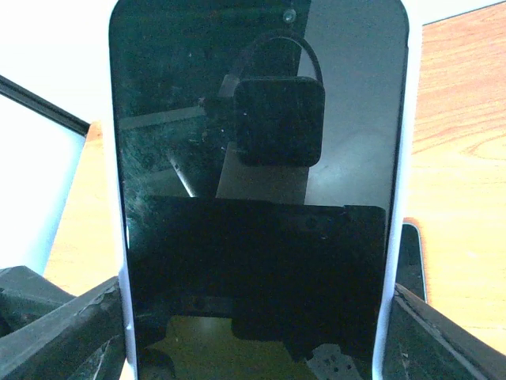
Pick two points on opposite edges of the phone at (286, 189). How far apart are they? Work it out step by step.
Actual size: about 7.3 cm
Edge pixels: (111, 189), (403, 189)
Apparent size = 403 - 111 = 292 px
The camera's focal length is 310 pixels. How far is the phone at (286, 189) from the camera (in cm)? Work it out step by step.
Depth = focal length * actual size / apparent size = 310 * 7.3 / 292 = 7.8 cm
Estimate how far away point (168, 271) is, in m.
0.08
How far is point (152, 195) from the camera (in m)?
0.08
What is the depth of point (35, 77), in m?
0.64
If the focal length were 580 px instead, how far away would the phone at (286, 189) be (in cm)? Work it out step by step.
Depth = focal length * actual size / apparent size = 580 * 7.3 / 292 = 14.5 cm
